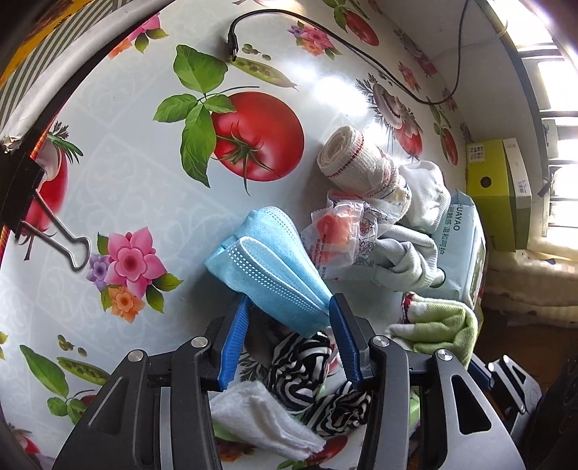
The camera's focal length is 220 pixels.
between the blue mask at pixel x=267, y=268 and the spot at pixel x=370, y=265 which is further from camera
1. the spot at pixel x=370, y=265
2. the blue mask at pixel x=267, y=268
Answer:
1. the spot at pixel x=370, y=265
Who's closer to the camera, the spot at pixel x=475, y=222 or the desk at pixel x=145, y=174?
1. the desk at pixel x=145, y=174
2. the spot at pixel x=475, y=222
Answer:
1. the desk at pixel x=145, y=174
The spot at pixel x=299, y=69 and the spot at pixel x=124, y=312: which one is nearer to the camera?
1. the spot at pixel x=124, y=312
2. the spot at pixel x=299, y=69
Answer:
1. the spot at pixel x=124, y=312
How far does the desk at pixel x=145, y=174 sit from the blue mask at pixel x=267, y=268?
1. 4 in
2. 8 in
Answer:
1. 4 in
